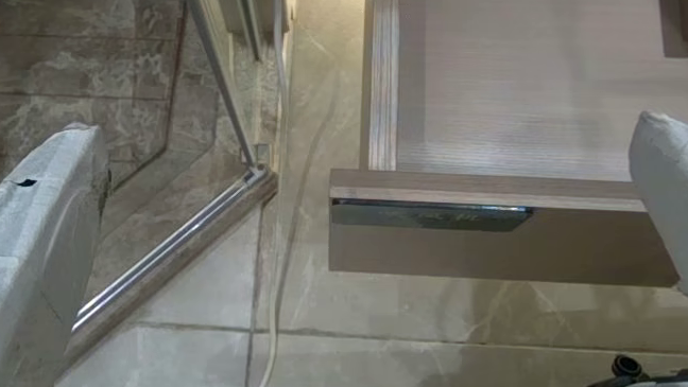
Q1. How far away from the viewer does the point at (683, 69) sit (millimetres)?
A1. 536 mm.

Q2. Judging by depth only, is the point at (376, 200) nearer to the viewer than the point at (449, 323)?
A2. Yes.

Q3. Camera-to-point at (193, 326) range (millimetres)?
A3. 688 mm.

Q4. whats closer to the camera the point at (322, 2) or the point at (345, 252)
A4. The point at (345, 252).

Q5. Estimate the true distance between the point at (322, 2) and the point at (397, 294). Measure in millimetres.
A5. 342 mm.

